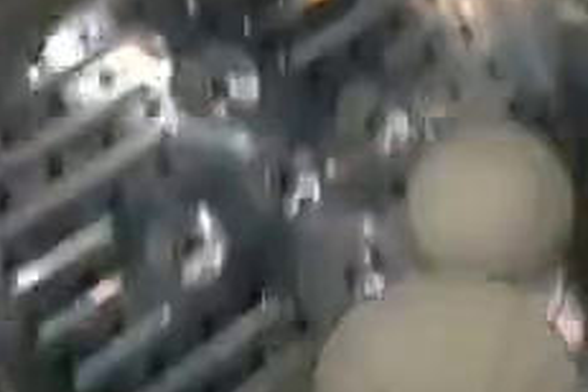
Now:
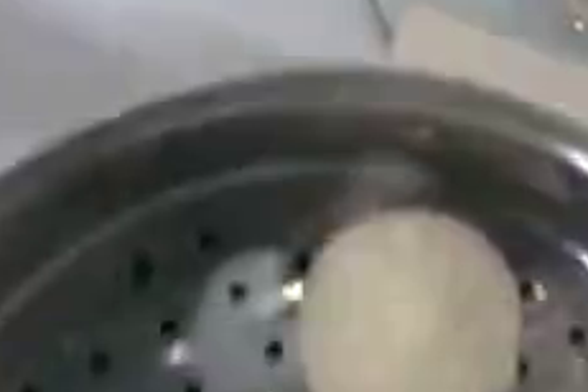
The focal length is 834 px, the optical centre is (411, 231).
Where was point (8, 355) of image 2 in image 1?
[20, 37]
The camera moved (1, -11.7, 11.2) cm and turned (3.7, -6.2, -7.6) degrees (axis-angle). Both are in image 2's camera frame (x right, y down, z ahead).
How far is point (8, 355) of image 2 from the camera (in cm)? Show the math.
Same point in image 1: (20, 37)
Lens distortion: small
Corrected for the turn = (20, 37) rotated by (-3.7, 6.2, 7.6) degrees = (153, 58)
Parallax in y = 58 - 355 = -297 px
Pixels from centre = 58 - 231 = -173 px
Depth = (focal length * move down - pixels from centre * move ahead) / parallax = (834 * (-11.7) - (-173) * 11.2) / (-297) = (-9757.8 - (-1937.6)) / (-297) = -7820.2 / (-297) = 26.3 cm
